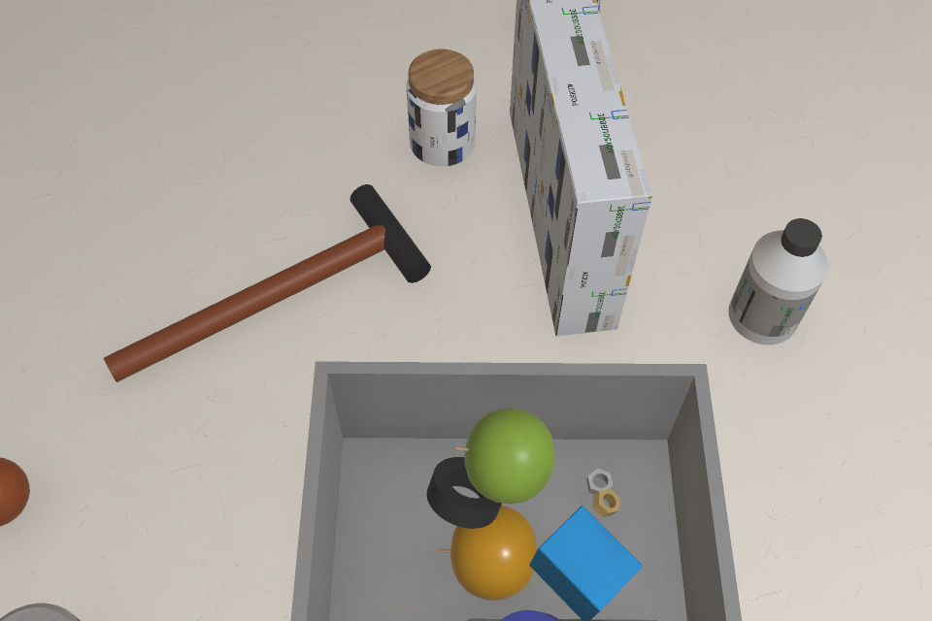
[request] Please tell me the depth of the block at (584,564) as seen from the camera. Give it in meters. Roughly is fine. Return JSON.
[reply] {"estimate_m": 0.69}
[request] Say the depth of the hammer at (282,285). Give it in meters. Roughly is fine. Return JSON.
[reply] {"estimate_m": 0.92}
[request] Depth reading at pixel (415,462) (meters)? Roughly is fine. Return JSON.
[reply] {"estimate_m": 0.85}
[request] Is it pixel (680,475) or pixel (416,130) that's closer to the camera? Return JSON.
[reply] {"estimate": "pixel (680,475)"}
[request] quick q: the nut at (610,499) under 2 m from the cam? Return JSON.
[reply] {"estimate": true}
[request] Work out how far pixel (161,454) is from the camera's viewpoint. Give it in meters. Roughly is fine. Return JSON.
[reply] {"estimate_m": 0.86}
